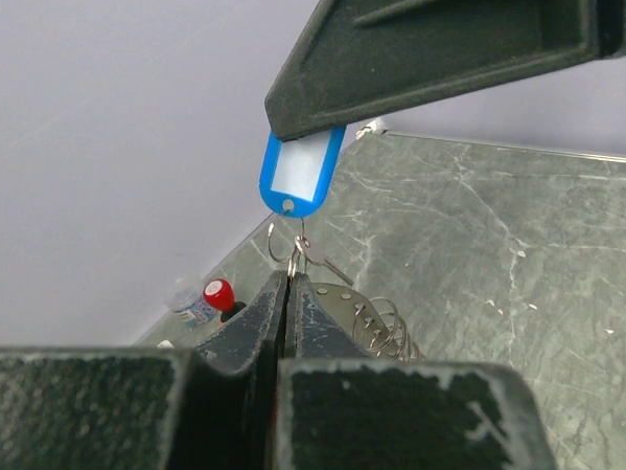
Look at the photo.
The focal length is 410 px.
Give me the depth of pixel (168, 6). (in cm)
around 53 centimeters
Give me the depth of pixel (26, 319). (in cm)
around 51 centimeters
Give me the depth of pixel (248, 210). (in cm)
around 71 centimeters
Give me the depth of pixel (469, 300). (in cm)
around 45 centimeters
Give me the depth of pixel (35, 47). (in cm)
around 44 centimeters
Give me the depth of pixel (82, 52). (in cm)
around 48 centimeters
